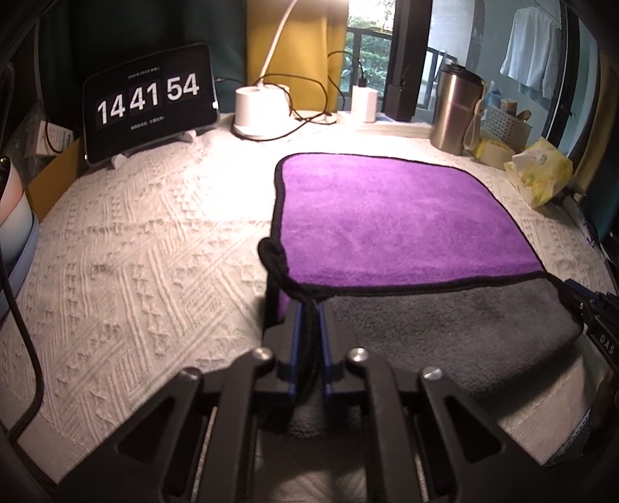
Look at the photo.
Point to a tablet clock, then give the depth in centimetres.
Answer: (151,105), 27.6cm
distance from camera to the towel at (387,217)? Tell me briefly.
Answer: It's roughly 20.6cm from the lens.
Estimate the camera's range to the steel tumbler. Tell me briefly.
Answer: Somewhere near 29.2cm.
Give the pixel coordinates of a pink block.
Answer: I don't see any pink block in this image.
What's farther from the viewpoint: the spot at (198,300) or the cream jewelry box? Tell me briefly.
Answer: This photo doesn't show any cream jewelry box.
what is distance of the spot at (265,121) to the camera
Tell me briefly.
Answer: The spot at (265,121) sits about 33.8cm away.
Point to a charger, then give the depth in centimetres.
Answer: (364,103), 32.4cm
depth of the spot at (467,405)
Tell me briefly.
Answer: 4.7cm, roughly.
